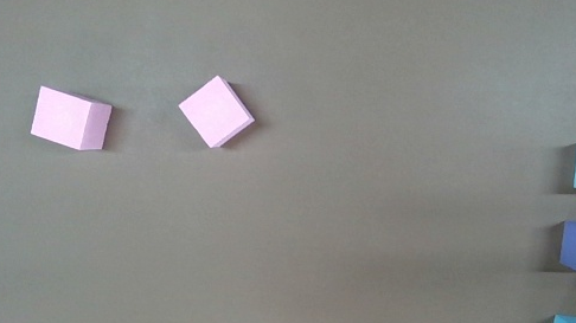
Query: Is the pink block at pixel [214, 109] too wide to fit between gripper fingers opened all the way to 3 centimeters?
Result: Yes
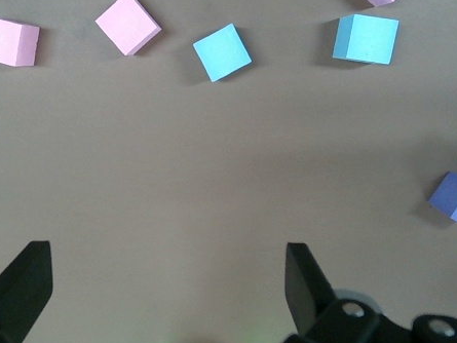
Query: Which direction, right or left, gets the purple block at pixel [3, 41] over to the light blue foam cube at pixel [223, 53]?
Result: Right
